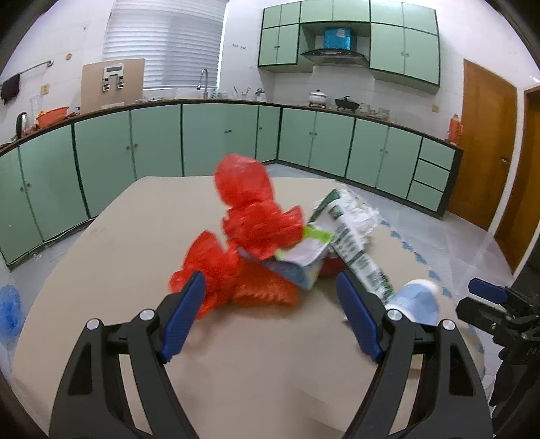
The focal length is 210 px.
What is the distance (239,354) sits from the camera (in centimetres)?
14.9

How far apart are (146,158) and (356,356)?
1628 mm

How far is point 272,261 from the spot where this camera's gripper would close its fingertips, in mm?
70

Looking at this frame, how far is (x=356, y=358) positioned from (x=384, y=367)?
13.2cm

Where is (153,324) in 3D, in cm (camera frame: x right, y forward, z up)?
(-4.7, 6.5, -4.1)

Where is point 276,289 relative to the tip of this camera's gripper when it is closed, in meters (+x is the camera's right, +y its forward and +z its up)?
(0.004, 0.059, -0.030)

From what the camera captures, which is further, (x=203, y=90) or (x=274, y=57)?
(x=274, y=57)

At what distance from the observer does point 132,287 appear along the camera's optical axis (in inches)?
7.43

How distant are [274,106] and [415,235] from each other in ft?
6.673

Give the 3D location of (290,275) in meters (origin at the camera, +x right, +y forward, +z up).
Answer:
(0.017, 0.191, -0.051)

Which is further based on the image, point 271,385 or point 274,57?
point 274,57

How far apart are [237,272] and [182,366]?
3.94 inches

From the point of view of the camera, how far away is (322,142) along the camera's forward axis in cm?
218.5

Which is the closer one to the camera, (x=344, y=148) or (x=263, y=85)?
(x=344, y=148)

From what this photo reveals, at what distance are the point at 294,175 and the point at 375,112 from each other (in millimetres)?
1180

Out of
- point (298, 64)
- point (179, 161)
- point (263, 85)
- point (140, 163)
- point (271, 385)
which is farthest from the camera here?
point (263, 85)

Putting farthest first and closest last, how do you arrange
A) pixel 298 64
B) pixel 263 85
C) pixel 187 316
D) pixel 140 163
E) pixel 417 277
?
pixel 263 85
pixel 298 64
pixel 140 163
pixel 417 277
pixel 187 316

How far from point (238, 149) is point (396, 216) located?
1651mm

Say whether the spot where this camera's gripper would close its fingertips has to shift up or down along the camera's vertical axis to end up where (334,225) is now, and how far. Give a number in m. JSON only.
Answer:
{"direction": "up", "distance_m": 0.031}

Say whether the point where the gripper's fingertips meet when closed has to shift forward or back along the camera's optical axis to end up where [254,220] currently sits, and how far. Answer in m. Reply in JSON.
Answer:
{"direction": "forward", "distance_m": 0.057}

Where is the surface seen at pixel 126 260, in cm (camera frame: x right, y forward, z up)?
(-19.3, 22.2, -5.1)

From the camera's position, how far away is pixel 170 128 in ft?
4.403

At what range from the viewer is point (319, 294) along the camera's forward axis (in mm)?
216

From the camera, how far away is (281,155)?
8.519 feet

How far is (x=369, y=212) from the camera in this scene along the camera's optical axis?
0.948ft

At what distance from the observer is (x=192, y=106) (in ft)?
4.610

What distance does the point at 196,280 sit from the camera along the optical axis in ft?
0.339
